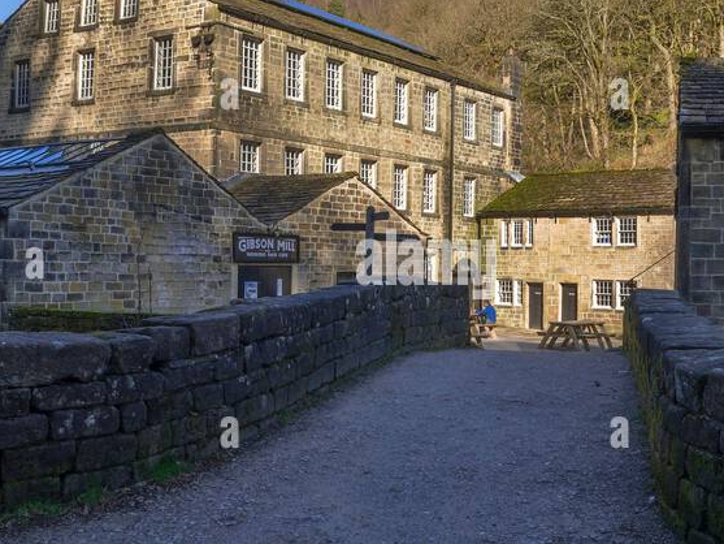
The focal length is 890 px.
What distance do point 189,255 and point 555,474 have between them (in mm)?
13388

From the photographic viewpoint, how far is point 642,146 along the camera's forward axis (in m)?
46.2

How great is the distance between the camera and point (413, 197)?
38194 mm

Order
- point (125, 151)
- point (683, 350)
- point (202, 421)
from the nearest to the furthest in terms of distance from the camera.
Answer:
point (683, 350) → point (202, 421) → point (125, 151)

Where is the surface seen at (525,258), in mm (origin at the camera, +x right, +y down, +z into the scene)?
(6573, -519, 35143)

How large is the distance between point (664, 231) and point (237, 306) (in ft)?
79.9

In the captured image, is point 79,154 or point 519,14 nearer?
point 79,154

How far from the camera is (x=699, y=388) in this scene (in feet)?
19.1

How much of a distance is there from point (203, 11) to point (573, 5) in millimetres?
24989

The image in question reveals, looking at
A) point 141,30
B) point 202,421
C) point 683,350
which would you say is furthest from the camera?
point 141,30

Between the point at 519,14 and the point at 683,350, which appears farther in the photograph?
the point at 519,14

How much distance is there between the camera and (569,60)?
1923 inches

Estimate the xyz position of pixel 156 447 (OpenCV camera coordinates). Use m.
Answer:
(-1.74, 1.50, 7.65)

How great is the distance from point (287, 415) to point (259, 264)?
39.5 feet

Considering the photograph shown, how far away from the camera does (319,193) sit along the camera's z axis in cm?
2311

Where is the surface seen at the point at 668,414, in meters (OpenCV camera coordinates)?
(2.32, 1.08, 6.51)

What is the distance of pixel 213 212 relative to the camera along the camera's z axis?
67.9 ft

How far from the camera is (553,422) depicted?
10.6m

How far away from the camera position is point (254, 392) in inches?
373

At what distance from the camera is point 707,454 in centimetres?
564

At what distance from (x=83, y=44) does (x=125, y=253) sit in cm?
1701

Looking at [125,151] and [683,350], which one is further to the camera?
[125,151]

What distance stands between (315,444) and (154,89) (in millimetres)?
23703
